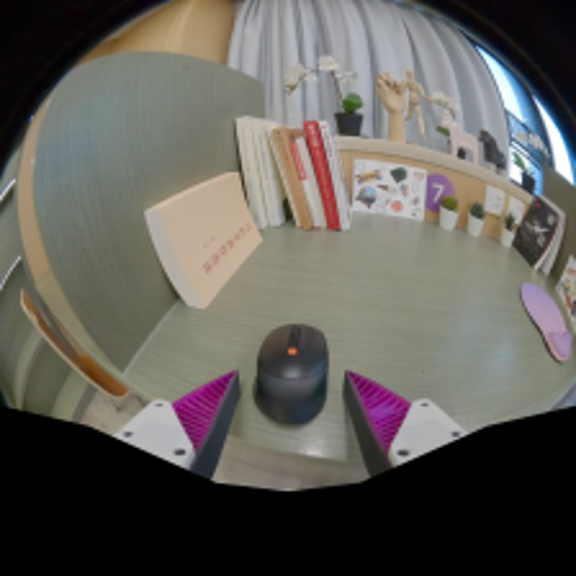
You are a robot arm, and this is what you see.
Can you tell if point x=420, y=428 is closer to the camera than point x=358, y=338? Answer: yes
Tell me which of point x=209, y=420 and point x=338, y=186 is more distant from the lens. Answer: point x=338, y=186
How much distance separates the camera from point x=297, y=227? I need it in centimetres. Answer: 50.2 cm
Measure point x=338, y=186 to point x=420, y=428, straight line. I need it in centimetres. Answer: 44.0 cm
